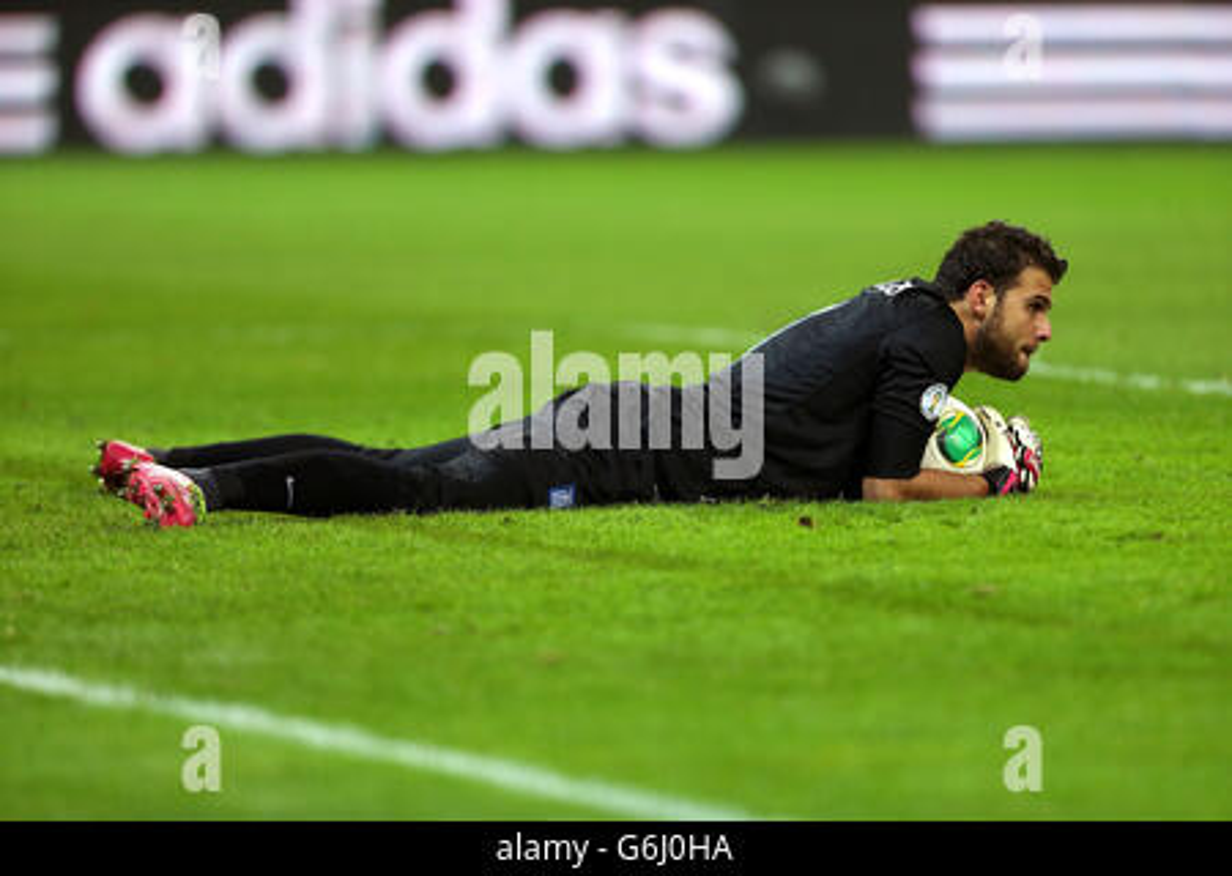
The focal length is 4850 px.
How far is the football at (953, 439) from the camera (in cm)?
1628.1
